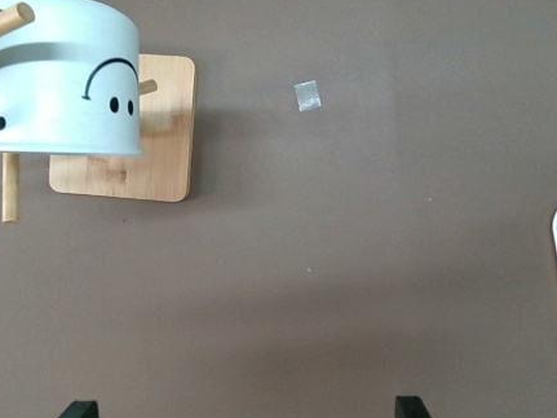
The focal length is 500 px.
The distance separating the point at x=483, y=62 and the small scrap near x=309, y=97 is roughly 18.9 cm.
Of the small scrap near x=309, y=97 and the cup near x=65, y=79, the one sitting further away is the small scrap.
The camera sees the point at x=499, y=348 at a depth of 54.5 cm.
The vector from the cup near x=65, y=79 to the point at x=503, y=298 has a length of 48.6 cm.
